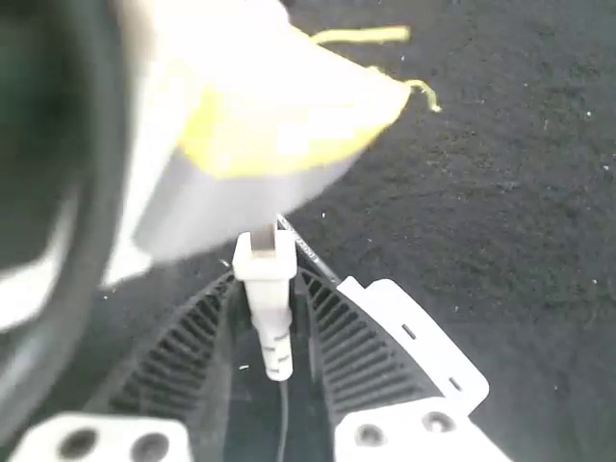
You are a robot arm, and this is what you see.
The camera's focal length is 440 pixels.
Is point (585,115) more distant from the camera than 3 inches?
Yes.

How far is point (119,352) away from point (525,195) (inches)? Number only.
6.3

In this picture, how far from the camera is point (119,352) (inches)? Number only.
6.1

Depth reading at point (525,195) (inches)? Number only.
6.6

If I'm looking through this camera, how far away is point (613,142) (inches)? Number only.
6.8

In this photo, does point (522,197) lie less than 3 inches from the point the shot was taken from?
No.

